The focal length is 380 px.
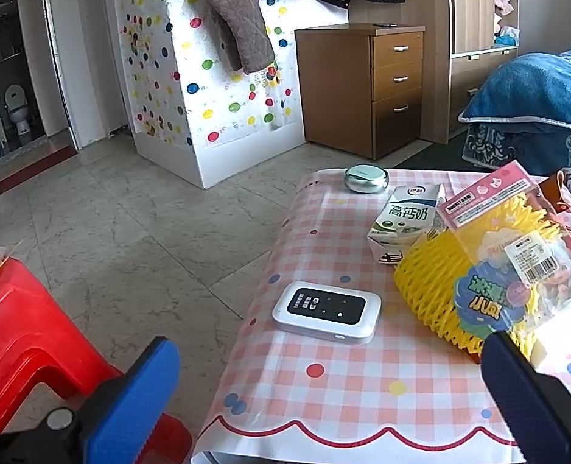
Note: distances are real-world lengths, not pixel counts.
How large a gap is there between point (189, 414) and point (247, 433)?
0.555m

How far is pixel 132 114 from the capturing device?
6.302 ft

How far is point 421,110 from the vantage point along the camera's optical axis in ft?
5.508

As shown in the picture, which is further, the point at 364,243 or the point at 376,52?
the point at 376,52

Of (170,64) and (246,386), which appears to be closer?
(246,386)

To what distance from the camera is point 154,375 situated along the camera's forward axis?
96 millimetres

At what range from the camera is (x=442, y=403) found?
0.825 feet

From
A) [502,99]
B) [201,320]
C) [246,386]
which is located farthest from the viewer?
[201,320]

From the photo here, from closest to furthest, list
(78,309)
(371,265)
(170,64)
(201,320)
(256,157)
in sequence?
(371,265) < (201,320) < (78,309) < (170,64) < (256,157)

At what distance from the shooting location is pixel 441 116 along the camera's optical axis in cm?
162.2

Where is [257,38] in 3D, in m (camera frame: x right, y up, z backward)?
(-0.119, 0.719, -1.270)

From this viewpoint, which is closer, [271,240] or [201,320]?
[201,320]

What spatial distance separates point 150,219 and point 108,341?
64.0 centimetres

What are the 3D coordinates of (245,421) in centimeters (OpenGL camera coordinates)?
(-3.5, -14.8, -26.9)

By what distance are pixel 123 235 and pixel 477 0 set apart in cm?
199.7

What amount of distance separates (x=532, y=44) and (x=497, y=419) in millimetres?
2712

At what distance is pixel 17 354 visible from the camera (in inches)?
14.21

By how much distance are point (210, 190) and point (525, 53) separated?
2.282 metres

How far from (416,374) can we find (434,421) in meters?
0.047

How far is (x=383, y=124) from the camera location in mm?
1551

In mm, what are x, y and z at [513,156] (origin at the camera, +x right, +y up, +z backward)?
(472, 161, -668)

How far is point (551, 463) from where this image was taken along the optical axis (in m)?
0.054

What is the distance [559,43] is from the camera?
1.785m
